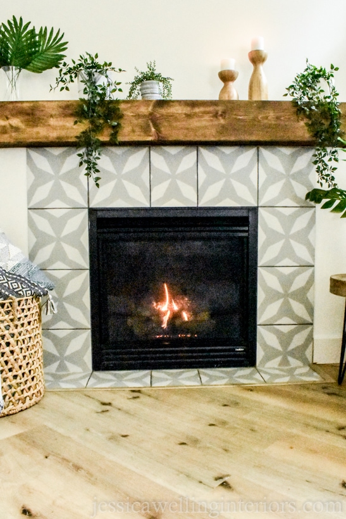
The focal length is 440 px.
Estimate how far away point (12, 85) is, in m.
1.889
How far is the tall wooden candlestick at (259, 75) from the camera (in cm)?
195.7
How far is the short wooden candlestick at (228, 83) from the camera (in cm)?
195.8
